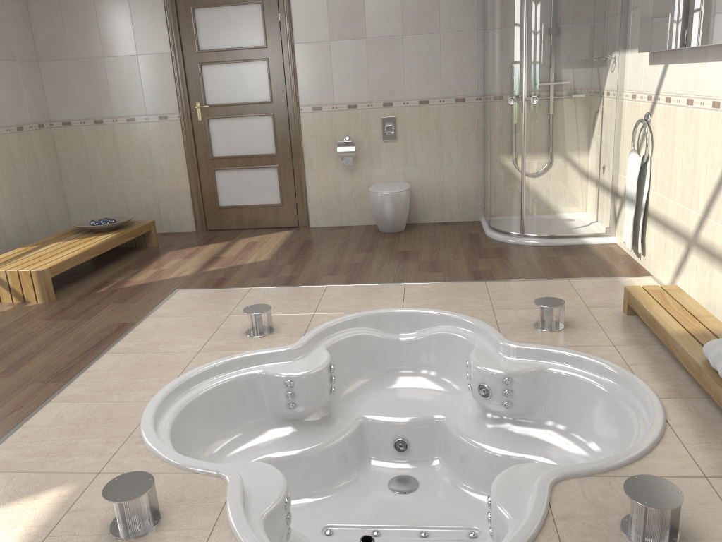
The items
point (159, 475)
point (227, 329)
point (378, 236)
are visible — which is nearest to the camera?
point (159, 475)

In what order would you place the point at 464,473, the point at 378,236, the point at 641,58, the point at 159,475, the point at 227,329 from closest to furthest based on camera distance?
the point at 159,475
the point at 464,473
the point at 227,329
the point at 641,58
the point at 378,236

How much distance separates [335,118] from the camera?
211 inches

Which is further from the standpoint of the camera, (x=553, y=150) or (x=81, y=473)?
(x=553, y=150)

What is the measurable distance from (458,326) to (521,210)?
5.42ft

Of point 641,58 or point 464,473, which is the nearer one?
point 464,473

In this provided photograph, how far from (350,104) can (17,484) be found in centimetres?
399

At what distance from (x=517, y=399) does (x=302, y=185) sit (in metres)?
3.25

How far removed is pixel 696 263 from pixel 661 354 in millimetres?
678

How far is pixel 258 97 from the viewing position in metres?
5.41

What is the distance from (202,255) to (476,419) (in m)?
2.76

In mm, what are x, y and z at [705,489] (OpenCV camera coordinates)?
(1043, 661, 1893)

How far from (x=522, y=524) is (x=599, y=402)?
1075 millimetres

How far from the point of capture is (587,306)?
11.1 feet

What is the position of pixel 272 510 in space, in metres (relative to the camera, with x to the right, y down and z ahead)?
(-0.29, 0.77, 2.01)

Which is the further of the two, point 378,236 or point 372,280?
point 378,236

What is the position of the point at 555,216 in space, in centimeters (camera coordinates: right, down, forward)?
(142, -40, 456)

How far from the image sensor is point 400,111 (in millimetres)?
5297

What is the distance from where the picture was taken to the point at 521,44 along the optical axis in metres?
4.32

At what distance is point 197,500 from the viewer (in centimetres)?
199

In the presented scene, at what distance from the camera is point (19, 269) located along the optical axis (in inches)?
158

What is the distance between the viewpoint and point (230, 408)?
2.96m

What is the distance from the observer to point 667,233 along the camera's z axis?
3.56 metres
